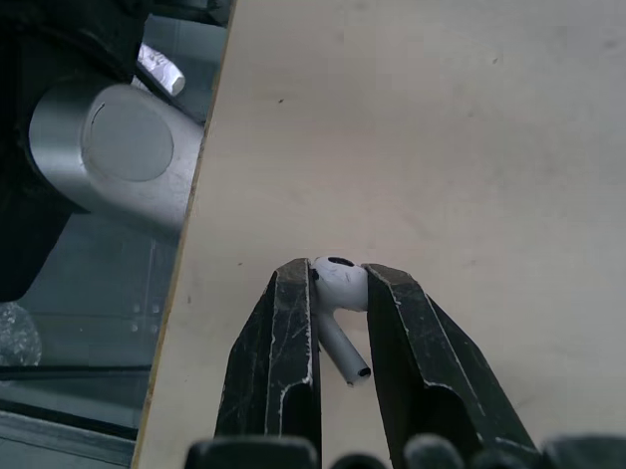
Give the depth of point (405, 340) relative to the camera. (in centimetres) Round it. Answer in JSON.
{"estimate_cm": 7}
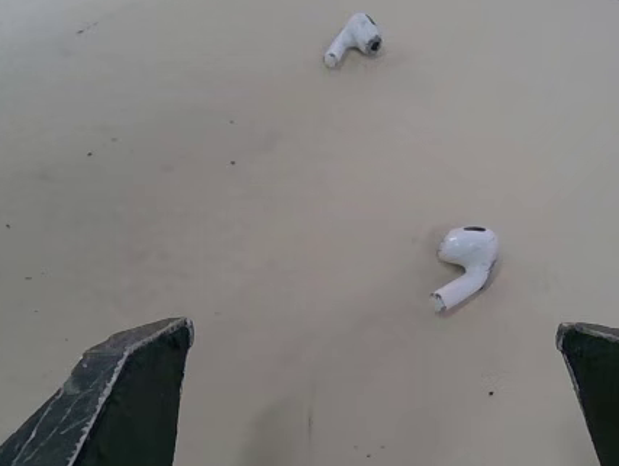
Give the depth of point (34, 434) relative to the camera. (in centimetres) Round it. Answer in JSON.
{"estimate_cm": 6}
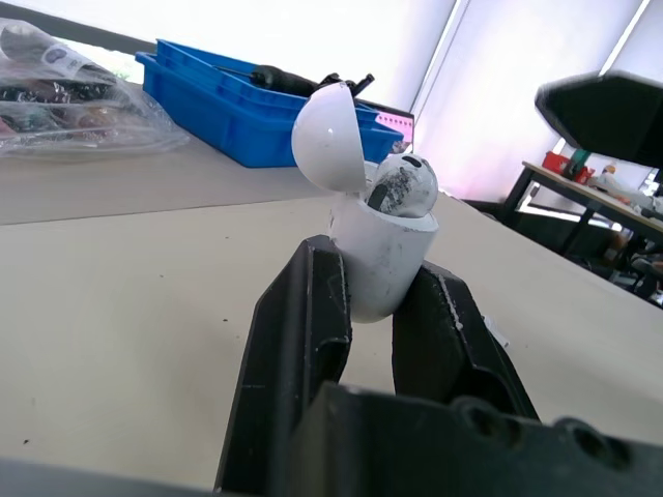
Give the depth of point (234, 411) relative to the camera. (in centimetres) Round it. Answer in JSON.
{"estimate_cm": 6}
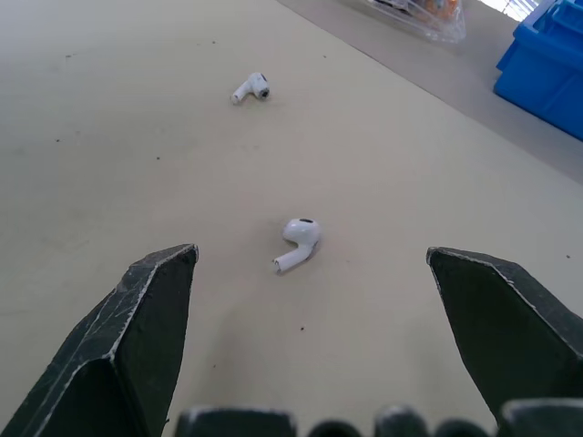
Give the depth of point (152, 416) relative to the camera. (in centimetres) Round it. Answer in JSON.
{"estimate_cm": 7}
